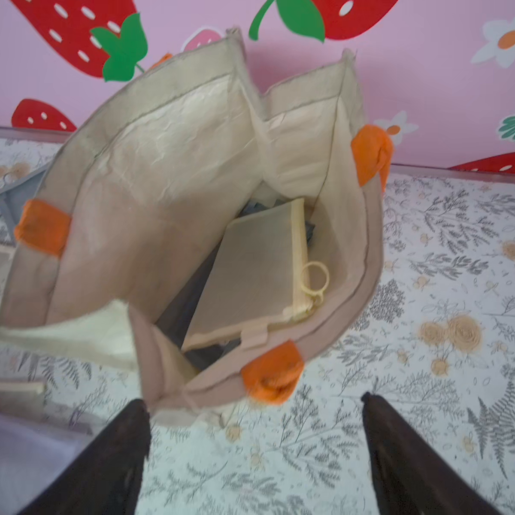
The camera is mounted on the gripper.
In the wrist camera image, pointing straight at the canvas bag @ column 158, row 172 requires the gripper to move up.
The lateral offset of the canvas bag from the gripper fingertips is 11.8cm left.
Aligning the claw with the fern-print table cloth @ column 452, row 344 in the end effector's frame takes 26.0cm right and 18.4cm down.
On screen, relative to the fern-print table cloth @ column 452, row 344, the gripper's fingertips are lower.
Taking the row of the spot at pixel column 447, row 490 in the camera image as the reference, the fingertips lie above it.
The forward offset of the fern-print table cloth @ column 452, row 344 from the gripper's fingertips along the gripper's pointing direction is 23.0cm.
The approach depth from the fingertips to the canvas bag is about 28.2cm.
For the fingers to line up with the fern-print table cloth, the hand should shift 26.0cm right.
